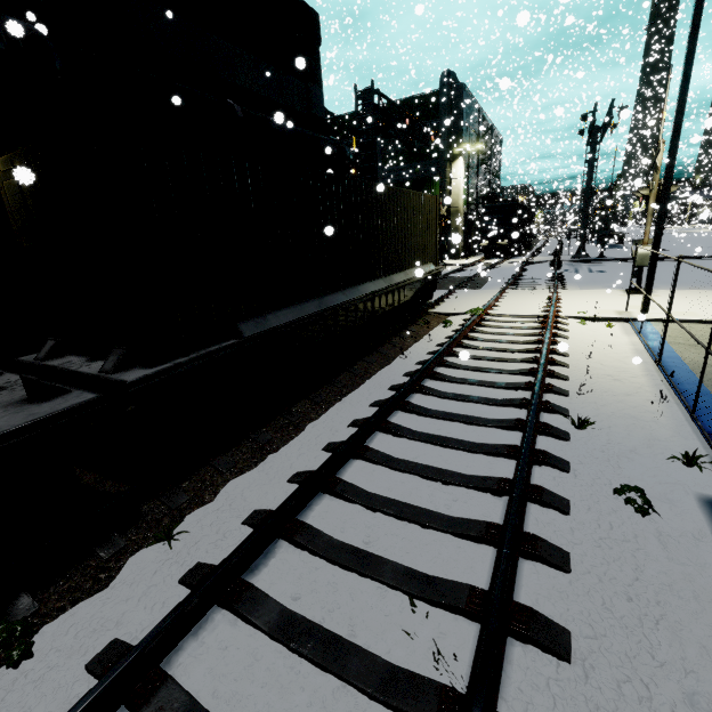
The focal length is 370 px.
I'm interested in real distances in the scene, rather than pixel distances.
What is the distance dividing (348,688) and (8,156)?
678cm

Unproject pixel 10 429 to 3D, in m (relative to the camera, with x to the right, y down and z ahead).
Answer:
(-2.93, 0.63, 3.07)

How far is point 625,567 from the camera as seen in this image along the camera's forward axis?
318 centimetres

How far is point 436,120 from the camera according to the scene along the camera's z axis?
33.9 meters

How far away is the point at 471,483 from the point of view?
4187mm

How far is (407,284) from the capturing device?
11762 mm

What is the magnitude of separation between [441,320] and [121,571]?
11.2 metres

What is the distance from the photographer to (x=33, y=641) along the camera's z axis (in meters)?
2.83

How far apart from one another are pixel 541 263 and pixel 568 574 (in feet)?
98.0

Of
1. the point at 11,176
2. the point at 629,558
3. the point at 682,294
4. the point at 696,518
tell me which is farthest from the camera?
the point at 682,294

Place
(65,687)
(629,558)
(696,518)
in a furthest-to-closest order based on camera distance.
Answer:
(696,518)
(629,558)
(65,687)

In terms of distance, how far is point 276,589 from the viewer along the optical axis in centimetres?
312

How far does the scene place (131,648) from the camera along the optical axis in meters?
2.44

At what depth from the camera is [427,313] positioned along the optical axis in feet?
43.8

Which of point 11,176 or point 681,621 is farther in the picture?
point 11,176

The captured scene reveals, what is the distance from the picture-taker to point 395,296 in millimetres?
10919

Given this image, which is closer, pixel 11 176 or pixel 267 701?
pixel 267 701

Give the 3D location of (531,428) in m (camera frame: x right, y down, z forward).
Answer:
(2.30, 0.96, 4.81)

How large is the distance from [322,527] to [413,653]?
4.81 ft

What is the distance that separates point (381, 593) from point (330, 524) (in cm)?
94

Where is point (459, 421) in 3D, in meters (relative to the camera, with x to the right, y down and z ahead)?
(1.60, 1.02, 5.66)

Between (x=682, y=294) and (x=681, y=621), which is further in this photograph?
(x=682, y=294)

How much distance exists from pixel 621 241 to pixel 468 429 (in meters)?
54.6
